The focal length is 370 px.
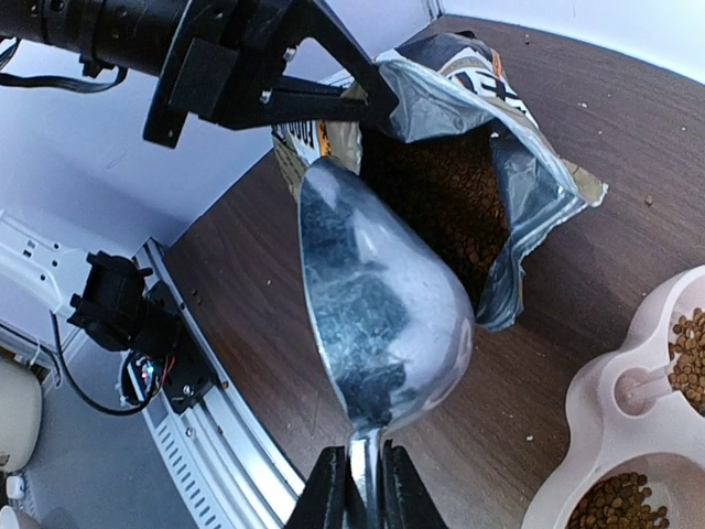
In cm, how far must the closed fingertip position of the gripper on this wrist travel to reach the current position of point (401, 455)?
1.8

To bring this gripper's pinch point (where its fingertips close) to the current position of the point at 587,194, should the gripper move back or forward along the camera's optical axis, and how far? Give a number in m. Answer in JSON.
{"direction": "forward", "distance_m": 0.073}

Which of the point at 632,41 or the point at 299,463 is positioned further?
the point at 632,41

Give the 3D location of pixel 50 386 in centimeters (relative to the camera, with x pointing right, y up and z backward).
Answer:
(-54.0, -21.7, -47.5)

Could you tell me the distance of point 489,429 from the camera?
0.261 metres

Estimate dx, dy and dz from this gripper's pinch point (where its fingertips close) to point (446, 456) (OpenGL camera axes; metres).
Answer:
(0.068, -0.099, -0.170)

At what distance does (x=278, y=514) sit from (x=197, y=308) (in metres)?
0.267

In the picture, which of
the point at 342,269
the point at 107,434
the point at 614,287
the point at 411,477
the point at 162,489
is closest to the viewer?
the point at 411,477

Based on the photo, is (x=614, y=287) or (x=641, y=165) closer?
(x=614, y=287)

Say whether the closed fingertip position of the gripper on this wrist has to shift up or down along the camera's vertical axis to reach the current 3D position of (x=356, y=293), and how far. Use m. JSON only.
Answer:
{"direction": "up", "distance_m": 0.047}

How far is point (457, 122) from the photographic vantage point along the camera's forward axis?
18.3cm

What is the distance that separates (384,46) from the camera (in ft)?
2.107

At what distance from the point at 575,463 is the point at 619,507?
0.059m

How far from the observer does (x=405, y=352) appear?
0.277 ft

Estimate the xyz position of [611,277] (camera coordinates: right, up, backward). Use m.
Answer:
(0.228, -0.013, -0.282)

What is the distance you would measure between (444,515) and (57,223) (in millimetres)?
620

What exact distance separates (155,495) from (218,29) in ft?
1.438

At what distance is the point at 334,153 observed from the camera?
0.629 feet

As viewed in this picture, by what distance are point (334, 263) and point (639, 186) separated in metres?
0.382

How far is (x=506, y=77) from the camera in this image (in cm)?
46.5

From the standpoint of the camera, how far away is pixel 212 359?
1.274 ft

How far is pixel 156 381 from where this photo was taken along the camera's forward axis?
0.387 meters

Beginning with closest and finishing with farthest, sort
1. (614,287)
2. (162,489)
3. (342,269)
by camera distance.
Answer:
(342,269) → (614,287) → (162,489)

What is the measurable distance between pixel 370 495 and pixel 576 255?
1.041ft

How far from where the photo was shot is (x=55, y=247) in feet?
0.929

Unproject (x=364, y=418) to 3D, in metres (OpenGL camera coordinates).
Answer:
(0.001, -0.036, -0.082)

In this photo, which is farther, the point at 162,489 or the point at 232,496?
the point at 162,489
